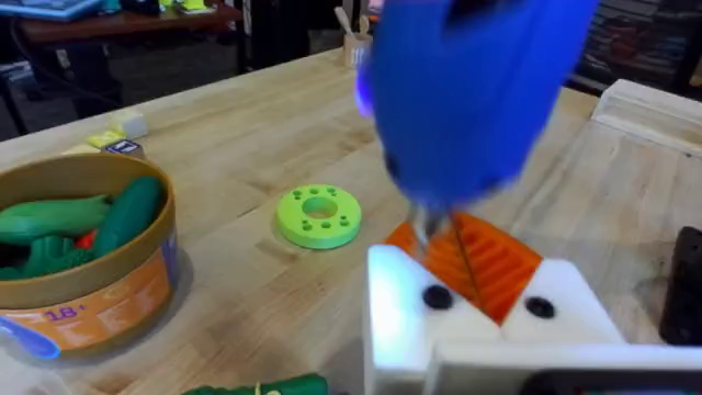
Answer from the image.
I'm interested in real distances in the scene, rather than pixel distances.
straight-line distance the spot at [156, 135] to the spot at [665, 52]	1875 millimeters.
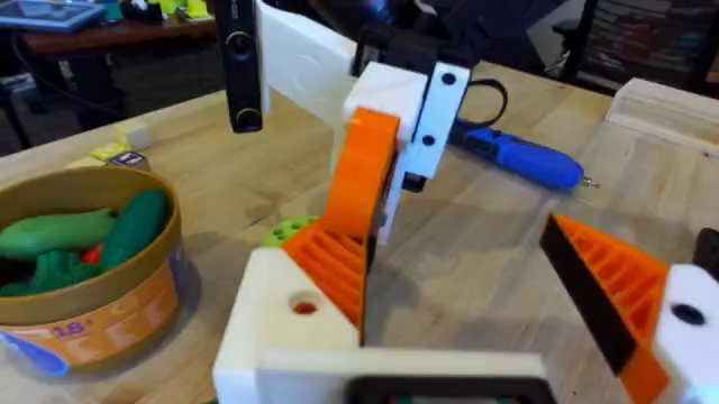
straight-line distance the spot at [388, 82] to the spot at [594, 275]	120 millimeters.
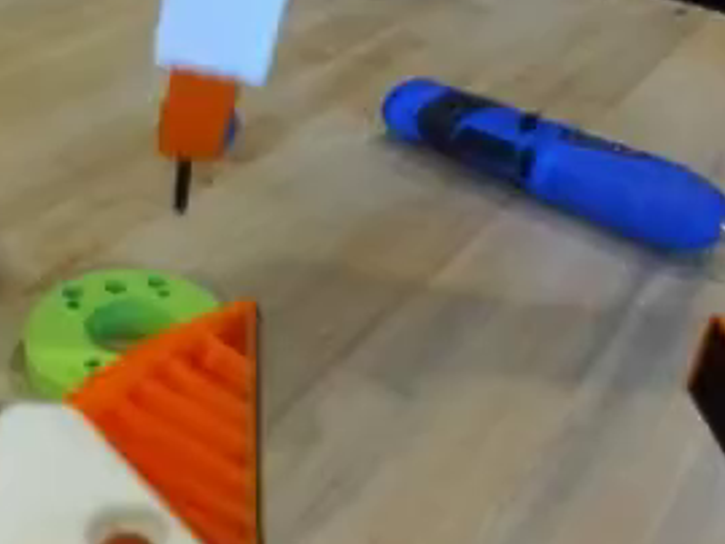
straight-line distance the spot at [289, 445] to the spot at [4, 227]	202 millimeters.
